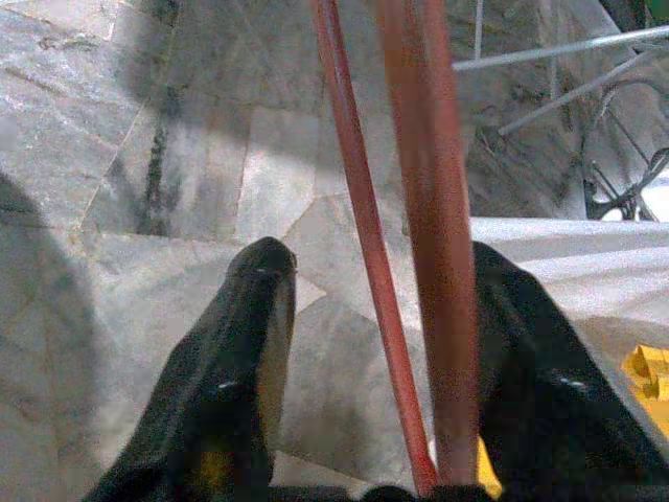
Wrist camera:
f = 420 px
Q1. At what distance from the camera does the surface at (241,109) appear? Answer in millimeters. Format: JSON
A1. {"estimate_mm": 793}

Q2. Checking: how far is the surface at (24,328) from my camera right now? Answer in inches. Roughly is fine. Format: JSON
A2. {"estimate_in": 23}

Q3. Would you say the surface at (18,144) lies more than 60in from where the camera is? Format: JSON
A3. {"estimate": false}

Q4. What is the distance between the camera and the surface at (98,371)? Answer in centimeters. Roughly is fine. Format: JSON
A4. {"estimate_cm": 64}

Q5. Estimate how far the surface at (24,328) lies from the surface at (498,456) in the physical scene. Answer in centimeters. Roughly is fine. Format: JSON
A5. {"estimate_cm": 71}

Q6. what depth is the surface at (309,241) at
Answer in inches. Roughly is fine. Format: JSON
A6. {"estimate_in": 33}

